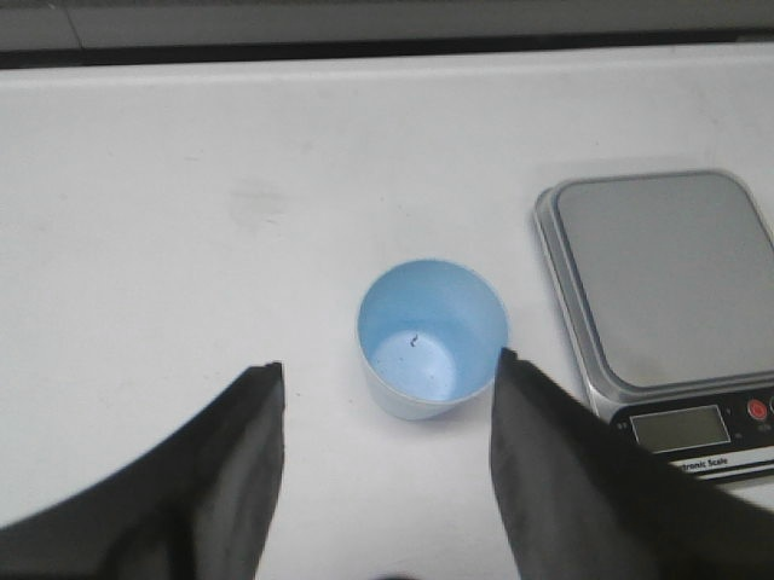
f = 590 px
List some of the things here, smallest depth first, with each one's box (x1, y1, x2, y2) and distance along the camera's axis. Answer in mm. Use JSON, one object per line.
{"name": "silver digital scale", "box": [536, 170, 774, 480], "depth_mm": 359}
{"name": "light blue cup", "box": [358, 260, 508, 419], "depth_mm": 370}

